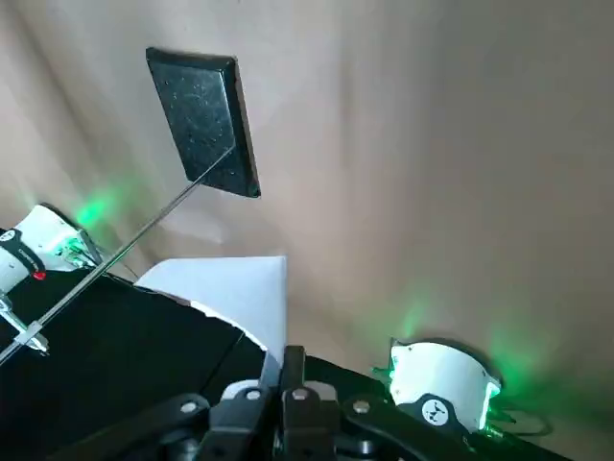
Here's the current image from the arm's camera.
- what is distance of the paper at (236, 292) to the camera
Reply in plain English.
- 6.0 inches, roughly.
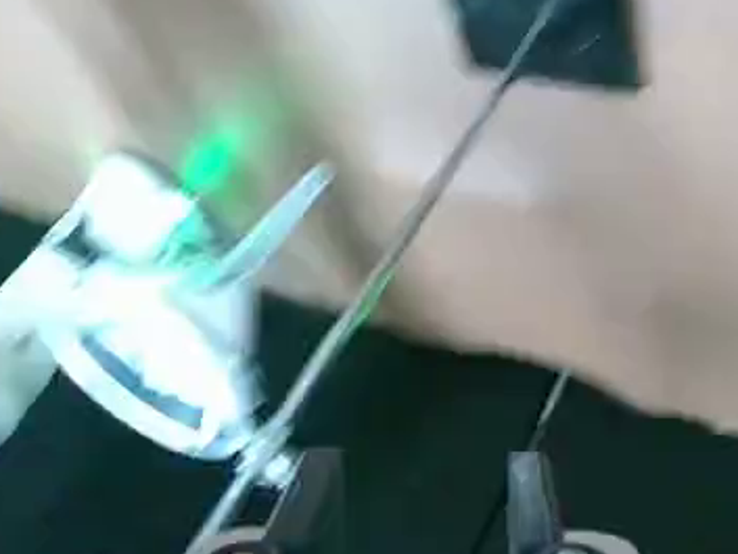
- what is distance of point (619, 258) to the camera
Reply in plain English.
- 27.2 inches, roughly.
